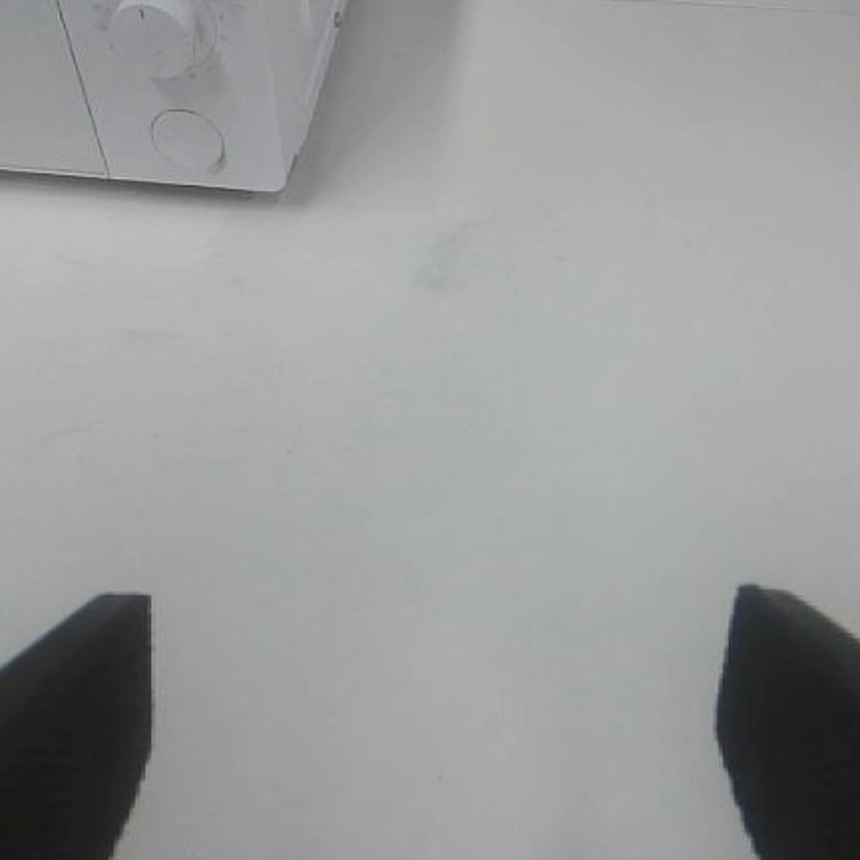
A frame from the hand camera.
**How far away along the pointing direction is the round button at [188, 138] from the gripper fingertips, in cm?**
To be level with the round button at [188, 138], the gripper must still advance 40.9 cm.

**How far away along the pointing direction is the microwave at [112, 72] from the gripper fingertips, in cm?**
To be level with the microwave at [112, 72], the gripper must still advance 39.4 cm.

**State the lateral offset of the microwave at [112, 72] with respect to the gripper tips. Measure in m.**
Lining my fingers up with the microwave at [112, 72] takes a sideways move of 0.144 m to the left.

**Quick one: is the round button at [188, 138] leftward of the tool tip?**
yes

